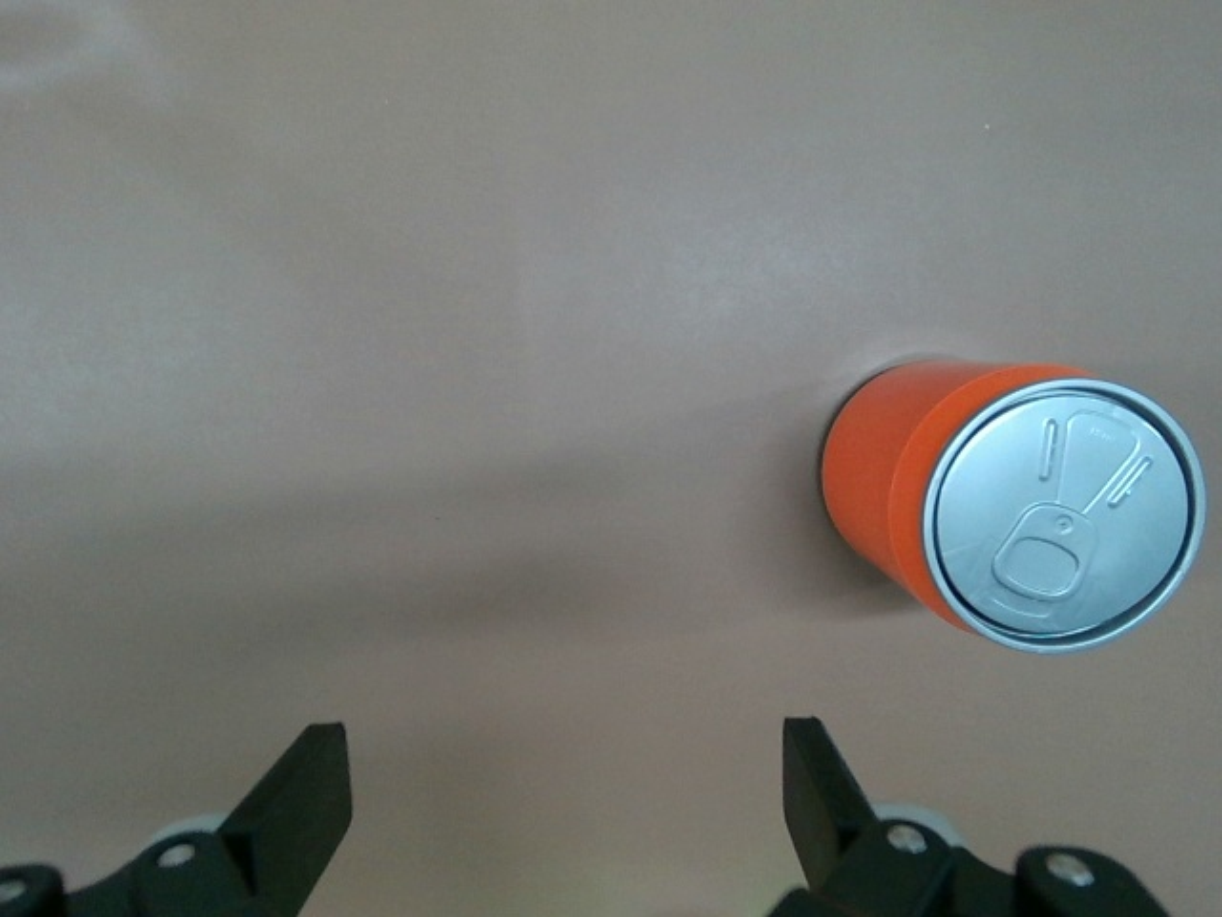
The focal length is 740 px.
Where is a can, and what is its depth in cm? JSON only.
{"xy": [1028, 495], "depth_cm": 43.3}
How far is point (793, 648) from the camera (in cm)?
66.5
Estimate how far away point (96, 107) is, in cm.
60.4
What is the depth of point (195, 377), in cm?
63.6
